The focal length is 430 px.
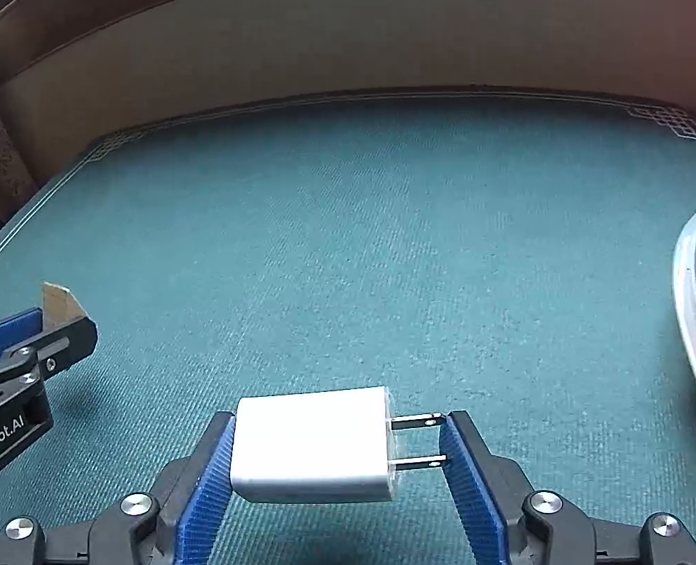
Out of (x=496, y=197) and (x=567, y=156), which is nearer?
(x=496, y=197)

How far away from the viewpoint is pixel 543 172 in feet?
0.893

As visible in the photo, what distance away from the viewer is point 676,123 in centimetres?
31.8

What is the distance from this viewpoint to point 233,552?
12.8cm

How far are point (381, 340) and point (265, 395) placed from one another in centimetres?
5.6

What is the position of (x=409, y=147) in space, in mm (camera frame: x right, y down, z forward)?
(48, -106, 322)

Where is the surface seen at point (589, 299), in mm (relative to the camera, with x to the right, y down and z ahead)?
(118, 7, 186)

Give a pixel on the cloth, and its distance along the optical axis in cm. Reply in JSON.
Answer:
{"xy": [412, 236], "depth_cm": 23.9}

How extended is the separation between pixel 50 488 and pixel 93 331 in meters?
0.082

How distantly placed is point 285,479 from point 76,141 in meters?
0.667

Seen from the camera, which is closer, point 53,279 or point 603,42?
point 53,279

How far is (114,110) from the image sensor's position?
1.647ft

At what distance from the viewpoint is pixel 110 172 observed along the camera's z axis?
41.4 cm

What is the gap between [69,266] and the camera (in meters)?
0.287

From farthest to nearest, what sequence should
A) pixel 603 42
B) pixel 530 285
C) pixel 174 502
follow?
pixel 603 42 → pixel 530 285 → pixel 174 502

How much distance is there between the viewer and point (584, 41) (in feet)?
1.123

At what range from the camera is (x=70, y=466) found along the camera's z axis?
0.524ft
